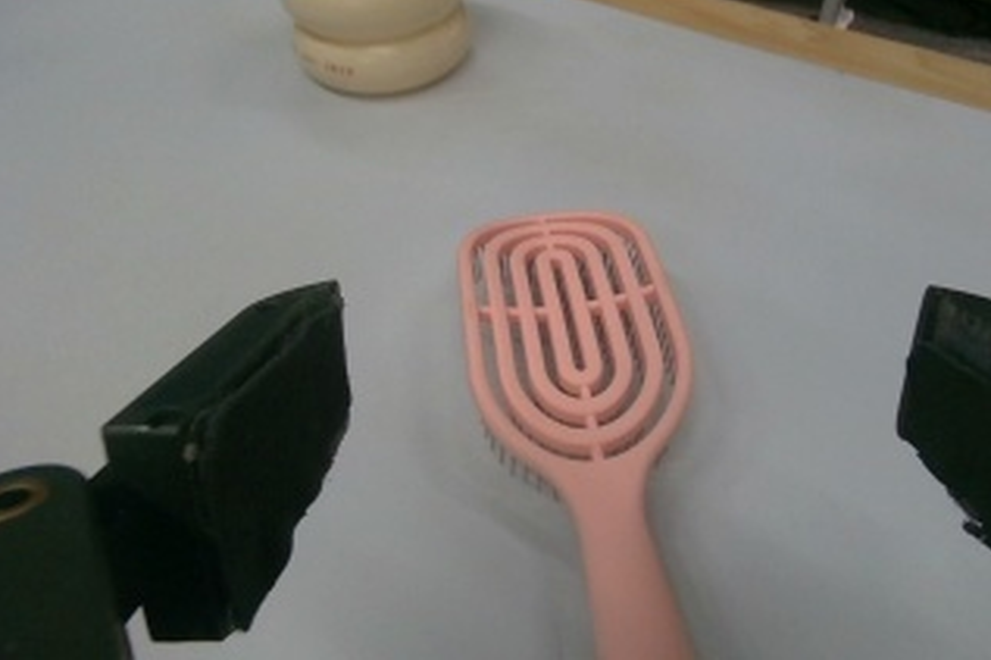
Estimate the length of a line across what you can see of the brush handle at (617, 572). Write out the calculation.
Physical span ≈ 2.0 cm
Edge pixels: (590, 578), (661, 565)
Span in the image = √((661 - 590)² + (578 - 565)²) = 72 px
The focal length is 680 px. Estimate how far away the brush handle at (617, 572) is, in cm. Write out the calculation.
Distance = focal length · physical span / span in the image = 680 · 2.0 / 72 = 18.9 cm
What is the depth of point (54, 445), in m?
0.236
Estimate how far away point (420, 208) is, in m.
0.321
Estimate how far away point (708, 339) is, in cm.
26.8
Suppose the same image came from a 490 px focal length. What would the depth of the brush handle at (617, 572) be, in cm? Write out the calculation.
Distance = focal length · physical span / span in the image = 490 · 2.0 / 72 = 13.6 cm
